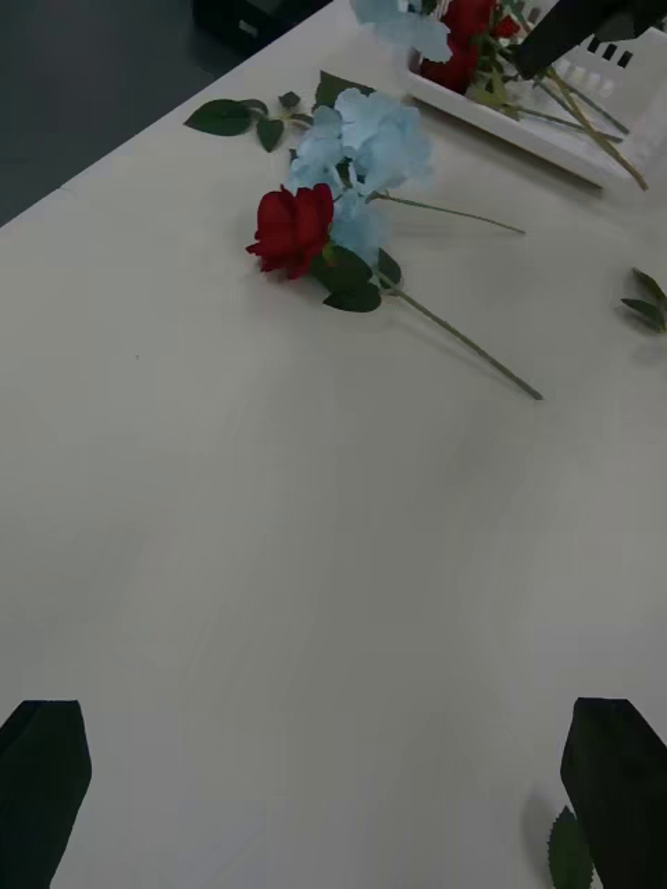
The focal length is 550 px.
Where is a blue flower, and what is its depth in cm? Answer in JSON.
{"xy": [368, 139], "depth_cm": 49.5}
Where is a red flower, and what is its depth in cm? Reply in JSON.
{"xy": [291, 231], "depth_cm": 46.7}
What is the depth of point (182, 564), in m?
0.37
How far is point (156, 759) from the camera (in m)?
0.31
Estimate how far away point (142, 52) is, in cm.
200.1
